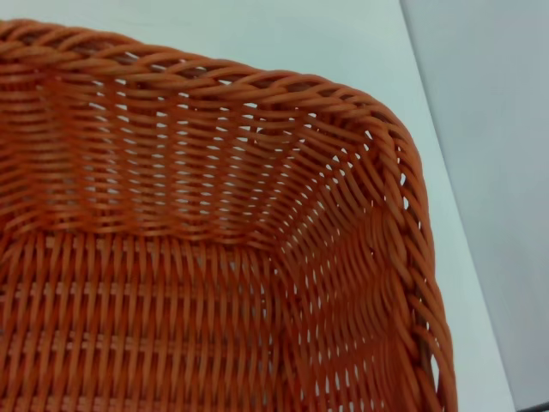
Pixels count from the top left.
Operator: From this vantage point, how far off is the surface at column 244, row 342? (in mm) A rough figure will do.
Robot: approx. 245 mm
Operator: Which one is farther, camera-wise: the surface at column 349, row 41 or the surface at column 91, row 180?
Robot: the surface at column 349, row 41
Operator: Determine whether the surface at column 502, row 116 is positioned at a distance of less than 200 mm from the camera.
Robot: no
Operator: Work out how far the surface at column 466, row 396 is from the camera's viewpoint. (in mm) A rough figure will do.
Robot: approx. 275 mm
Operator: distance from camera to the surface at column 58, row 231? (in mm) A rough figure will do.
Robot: approx. 246 mm
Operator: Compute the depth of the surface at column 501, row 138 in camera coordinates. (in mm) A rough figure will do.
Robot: approx. 317 mm
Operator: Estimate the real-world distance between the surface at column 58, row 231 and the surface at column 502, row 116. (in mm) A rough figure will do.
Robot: approx. 259 mm
